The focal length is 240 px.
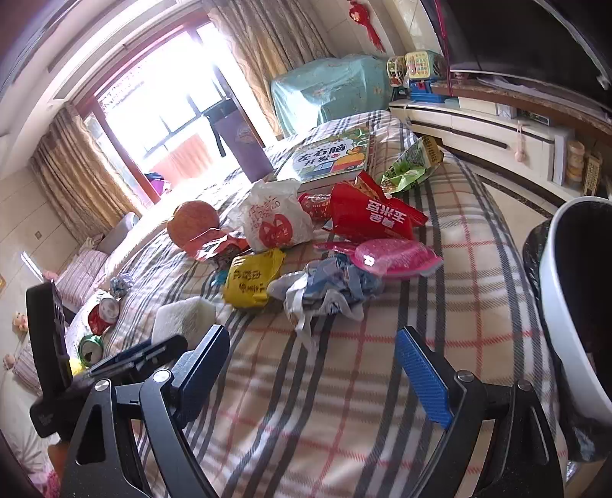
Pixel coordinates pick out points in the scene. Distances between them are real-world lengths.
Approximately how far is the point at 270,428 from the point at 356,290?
0.360 feet

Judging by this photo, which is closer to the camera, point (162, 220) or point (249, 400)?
point (249, 400)

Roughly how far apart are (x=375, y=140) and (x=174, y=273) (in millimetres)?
412

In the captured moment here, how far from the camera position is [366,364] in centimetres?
13.7

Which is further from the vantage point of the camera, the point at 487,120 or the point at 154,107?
the point at 154,107

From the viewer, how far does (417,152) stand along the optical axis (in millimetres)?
243

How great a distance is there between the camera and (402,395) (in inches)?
4.47

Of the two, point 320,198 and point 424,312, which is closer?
point 424,312

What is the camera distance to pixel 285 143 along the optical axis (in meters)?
0.585

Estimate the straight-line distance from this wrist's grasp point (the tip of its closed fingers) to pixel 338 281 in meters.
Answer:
0.033

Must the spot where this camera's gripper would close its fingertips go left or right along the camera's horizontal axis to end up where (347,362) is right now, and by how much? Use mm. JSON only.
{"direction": "right", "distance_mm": 22}

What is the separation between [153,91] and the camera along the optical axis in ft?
7.458

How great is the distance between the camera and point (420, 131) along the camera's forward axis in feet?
3.980

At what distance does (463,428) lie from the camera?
1.75 inches

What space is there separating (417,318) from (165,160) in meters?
4.091

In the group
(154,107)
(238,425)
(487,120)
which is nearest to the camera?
(238,425)

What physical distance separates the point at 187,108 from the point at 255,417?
4.225 metres

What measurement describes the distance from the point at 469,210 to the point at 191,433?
1.039 ft

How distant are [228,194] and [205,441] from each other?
0.486m

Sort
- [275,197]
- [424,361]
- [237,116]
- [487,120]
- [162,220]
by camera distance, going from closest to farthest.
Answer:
1. [424,361]
2. [275,197]
3. [237,116]
4. [487,120]
5. [162,220]

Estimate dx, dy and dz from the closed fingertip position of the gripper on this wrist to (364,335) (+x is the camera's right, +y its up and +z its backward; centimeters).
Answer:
(3.5, -1.2, -2.1)

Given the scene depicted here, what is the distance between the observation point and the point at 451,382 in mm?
65

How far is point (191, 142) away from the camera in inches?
120.20

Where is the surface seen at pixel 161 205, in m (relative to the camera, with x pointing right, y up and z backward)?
(-1.443, 0.552, -1.898)

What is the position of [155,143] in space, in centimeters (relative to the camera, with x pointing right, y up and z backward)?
(-256.8, 197.3, -287.7)

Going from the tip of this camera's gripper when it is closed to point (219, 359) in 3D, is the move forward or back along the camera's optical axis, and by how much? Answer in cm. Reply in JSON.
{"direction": "back", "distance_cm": 3.1}

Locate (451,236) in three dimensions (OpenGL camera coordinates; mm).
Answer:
(115, 22, -168)
